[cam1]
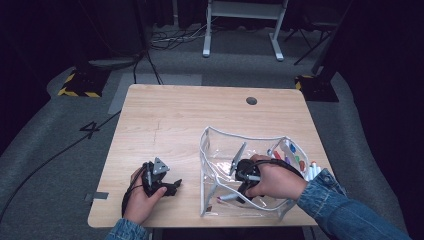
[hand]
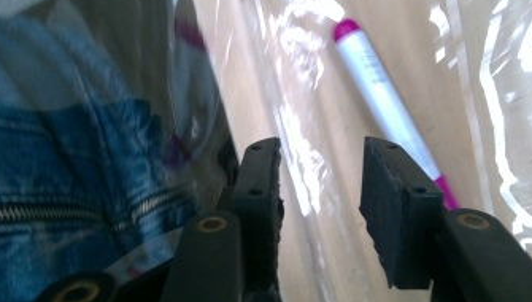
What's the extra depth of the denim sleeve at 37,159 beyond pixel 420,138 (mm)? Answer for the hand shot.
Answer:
47 mm
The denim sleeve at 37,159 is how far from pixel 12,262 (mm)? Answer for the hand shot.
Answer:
58 mm
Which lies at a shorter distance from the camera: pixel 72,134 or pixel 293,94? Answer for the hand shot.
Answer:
pixel 293,94
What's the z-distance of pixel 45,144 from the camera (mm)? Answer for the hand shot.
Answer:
222 mm
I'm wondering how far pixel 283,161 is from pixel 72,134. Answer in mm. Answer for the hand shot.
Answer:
151 mm
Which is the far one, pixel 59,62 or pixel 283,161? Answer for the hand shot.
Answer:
pixel 59,62
